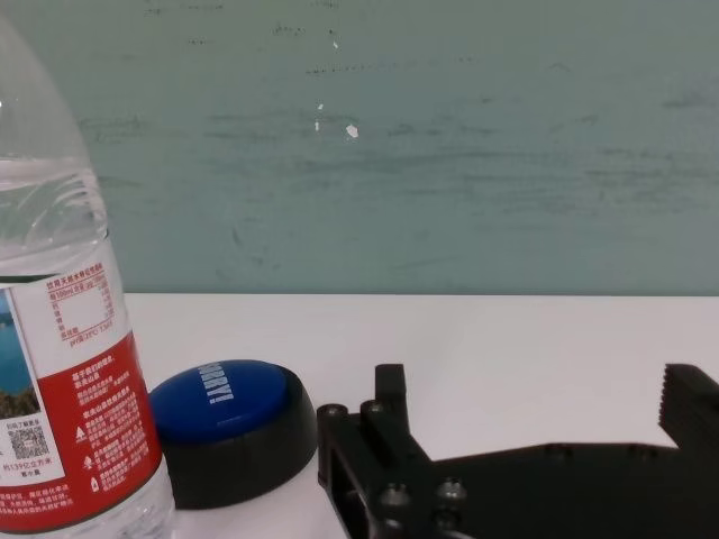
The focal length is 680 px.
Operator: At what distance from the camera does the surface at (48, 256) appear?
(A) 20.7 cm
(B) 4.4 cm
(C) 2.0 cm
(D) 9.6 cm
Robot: (A)
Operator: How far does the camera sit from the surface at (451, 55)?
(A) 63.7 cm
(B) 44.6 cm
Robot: (B)
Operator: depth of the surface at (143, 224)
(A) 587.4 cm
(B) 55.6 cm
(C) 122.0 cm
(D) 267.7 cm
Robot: (B)
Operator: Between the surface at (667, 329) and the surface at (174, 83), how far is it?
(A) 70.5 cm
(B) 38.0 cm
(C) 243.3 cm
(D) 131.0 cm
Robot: (B)
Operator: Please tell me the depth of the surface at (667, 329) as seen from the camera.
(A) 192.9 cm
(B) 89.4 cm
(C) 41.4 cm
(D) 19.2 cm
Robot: (C)
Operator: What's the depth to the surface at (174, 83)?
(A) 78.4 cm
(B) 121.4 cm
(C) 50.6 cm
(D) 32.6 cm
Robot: (C)
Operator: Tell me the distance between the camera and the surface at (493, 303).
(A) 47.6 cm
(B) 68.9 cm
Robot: (A)
